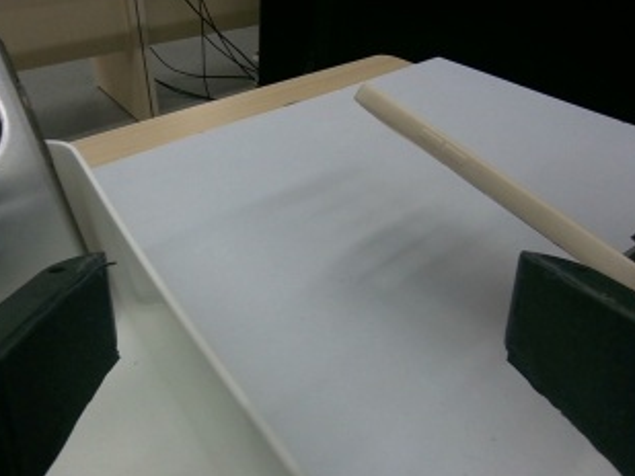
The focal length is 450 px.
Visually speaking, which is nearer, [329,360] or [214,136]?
[329,360]

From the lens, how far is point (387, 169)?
0.418 metres

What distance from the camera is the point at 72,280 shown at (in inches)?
3.03

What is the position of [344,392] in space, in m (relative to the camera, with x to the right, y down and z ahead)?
(0.014, 0.082, 0.237)

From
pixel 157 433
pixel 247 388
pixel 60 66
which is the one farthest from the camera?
pixel 60 66

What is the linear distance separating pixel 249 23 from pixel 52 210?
178.7 cm

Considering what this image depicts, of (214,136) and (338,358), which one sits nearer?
(338,358)

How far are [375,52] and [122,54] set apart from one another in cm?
97.7

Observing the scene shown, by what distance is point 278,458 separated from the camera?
118 mm

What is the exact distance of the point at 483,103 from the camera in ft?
1.795

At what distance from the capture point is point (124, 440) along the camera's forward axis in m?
0.201

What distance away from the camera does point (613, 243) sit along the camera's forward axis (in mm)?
362

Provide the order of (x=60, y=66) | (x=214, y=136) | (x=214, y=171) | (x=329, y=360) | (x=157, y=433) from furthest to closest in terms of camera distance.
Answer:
(x=60, y=66)
(x=214, y=136)
(x=214, y=171)
(x=329, y=360)
(x=157, y=433)

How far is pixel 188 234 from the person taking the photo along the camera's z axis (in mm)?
320

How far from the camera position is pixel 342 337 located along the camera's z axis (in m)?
0.264

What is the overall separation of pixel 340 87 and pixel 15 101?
1.498 ft

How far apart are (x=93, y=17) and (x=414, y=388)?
163.0cm

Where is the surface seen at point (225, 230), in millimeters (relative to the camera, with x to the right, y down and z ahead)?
(-69, -5, 327)

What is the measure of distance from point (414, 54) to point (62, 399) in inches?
56.45

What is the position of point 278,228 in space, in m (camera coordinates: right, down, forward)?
(-0.030, -0.007, 0.337)

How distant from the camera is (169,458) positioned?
19.7 cm

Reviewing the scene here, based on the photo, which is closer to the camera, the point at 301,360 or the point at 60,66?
the point at 301,360

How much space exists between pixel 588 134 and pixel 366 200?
288 mm
